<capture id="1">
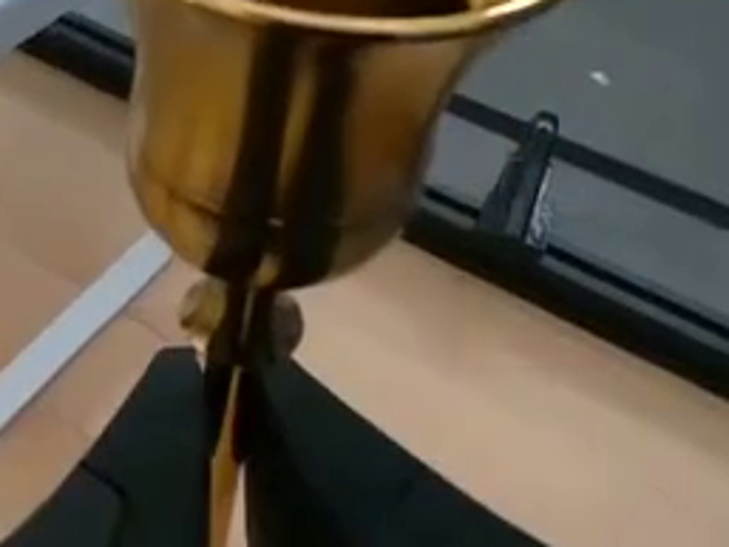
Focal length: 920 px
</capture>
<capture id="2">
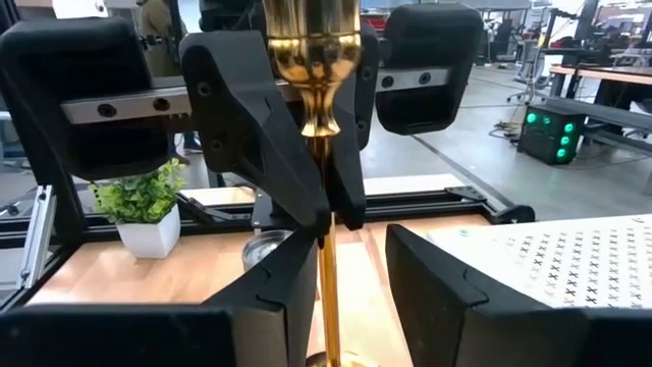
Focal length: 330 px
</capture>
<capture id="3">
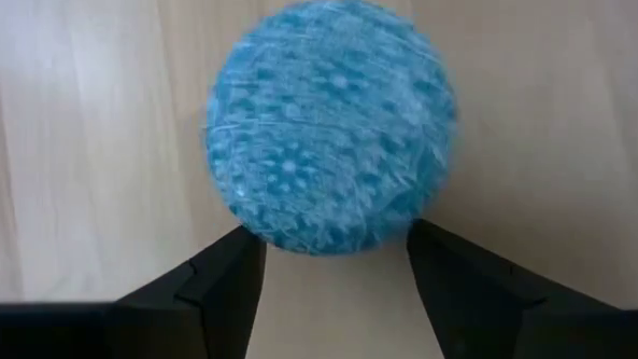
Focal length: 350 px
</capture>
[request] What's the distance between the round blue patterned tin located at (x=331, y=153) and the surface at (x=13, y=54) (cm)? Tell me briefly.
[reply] Somewhere around 16.7 centimeters.
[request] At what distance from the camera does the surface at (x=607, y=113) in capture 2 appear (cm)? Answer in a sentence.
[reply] Its depth is about 268.6 centimeters.
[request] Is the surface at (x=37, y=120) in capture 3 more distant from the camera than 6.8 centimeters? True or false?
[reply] true
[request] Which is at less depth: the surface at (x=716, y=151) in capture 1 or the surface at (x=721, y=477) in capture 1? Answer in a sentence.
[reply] The surface at (x=721, y=477) in capture 1 is the nearer one.
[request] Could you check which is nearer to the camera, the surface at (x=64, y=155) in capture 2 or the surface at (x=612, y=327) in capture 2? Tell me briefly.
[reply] The surface at (x=612, y=327) in capture 2, it seems.
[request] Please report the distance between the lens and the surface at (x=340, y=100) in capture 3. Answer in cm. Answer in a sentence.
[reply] The depth is 7.1 centimeters.
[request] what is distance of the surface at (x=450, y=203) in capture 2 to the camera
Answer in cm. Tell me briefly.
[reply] Looks like 62.4 centimeters.
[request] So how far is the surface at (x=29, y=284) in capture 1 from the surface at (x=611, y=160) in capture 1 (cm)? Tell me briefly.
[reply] Roughly 156.5 centimeters in a straight line.
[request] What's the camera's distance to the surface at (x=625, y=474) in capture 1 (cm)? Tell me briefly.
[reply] Approximately 33.4 centimeters.
